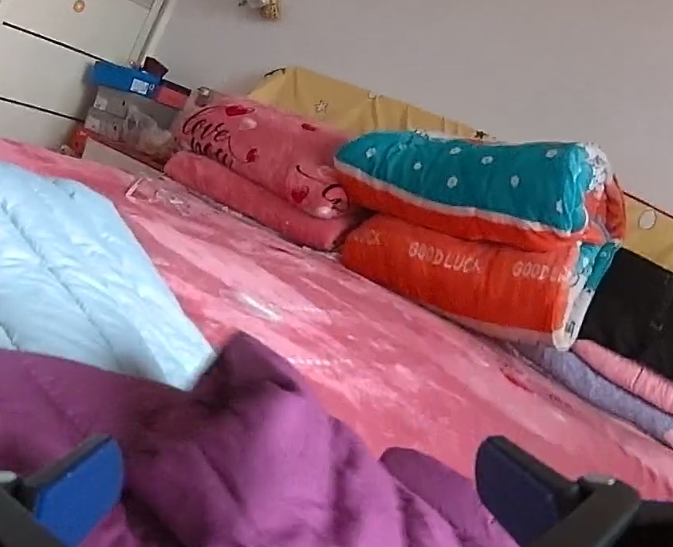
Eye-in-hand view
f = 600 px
Give me the depth of point (x=43, y=65). I need it in metres. Roughly is fine.
Answer: about 2.1 m
What's the range from the camera to point (x=521, y=375)? I need it in metres. Roughly is fine.
Answer: about 1.1 m
distance from camera to point (x=419, y=290)? I need it in metres. Roughly is fine.
Answer: about 1.3 m
Would you say point (x=397, y=323) or point (x=441, y=20) is farther from the camera?
Answer: point (x=441, y=20)
What's the distance between point (x=43, y=65) and point (x=265, y=332)? I need it in metres. Roughly is fine.
Answer: about 2.0 m
